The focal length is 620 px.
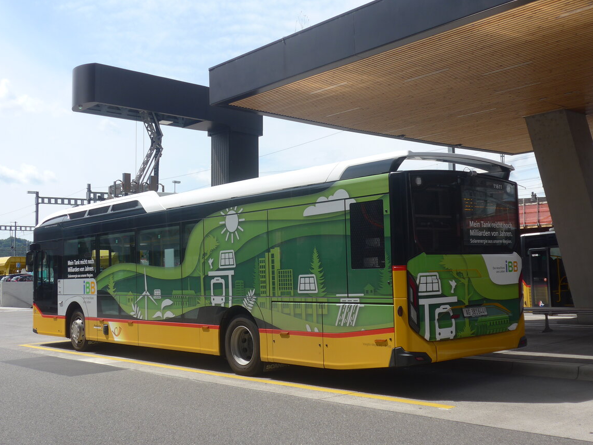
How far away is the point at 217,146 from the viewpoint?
26.1 meters

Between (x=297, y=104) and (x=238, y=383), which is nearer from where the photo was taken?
(x=238, y=383)

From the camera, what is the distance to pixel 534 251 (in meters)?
21.1

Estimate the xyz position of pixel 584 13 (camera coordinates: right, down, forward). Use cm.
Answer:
(449, -325, 965)

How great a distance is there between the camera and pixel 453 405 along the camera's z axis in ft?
23.6

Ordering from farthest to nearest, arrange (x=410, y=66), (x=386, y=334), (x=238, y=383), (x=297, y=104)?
1. (x=297, y=104)
2. (x=410, y=66)
3. (x=238, y=383)
4. (x=386, y=334)

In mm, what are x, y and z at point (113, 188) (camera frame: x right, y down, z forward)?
(-8797, -1612, 29860)

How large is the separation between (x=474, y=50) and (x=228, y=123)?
15.6 metres

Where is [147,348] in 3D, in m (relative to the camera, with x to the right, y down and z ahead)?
(-3.52, 2.97, 14.68)

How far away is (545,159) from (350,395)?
394 inches

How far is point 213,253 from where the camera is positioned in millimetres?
10465

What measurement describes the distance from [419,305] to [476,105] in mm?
8483

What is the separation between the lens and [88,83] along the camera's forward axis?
23564 mm

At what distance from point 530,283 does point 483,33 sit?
513 inches

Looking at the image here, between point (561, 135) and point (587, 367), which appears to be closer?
point (587, 367)

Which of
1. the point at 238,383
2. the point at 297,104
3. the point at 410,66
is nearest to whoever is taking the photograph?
the point at 238,383

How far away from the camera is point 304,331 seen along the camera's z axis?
869 centimetres

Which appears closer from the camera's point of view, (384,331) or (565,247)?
(384,331)

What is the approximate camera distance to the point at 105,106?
81.4 feet

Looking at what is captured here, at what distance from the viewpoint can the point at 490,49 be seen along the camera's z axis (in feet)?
36.5

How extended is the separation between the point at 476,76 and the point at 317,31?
11.0 feet

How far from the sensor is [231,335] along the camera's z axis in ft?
33.1

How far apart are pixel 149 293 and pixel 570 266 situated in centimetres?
1022
